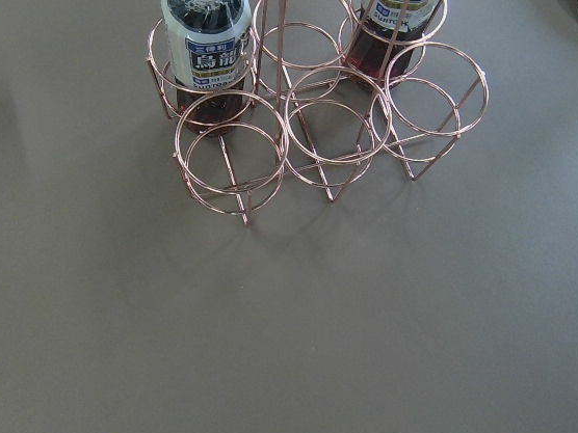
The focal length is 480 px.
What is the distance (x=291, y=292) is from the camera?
437 millimetres

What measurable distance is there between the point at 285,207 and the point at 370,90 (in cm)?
15.3

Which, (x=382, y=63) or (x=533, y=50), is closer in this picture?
(x=382, y=63)

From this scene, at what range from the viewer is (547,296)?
45.4 cm

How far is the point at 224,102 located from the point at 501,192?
28.3cm

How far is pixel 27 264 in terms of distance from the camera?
42.4 centimetres

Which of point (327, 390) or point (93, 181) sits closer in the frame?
point (327, 390)

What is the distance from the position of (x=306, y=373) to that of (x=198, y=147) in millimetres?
231

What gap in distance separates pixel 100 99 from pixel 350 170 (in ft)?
0.834

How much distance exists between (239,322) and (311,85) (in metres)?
0.244

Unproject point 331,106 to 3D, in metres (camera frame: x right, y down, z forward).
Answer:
(0.042, -0.111, 0.487)

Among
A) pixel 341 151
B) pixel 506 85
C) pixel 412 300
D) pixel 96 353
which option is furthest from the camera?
pixel 506 85

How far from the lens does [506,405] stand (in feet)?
1.397

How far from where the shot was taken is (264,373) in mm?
417

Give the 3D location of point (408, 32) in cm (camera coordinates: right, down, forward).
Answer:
(10.6, -16.5, 43.1)

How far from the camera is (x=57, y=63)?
1.558 feet

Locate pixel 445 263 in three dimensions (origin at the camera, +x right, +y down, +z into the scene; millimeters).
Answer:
(146, 44, 455)

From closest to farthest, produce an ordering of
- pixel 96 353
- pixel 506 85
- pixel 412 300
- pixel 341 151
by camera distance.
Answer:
pixel 96 353 < pixel 412 300 < pixel 341 151 < pixel 506 85

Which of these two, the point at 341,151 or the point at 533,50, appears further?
the point at 533,50

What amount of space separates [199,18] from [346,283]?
0.836 ft

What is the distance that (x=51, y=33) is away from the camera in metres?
0.483

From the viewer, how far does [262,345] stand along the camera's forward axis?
0.423m

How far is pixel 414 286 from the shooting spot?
447 mm
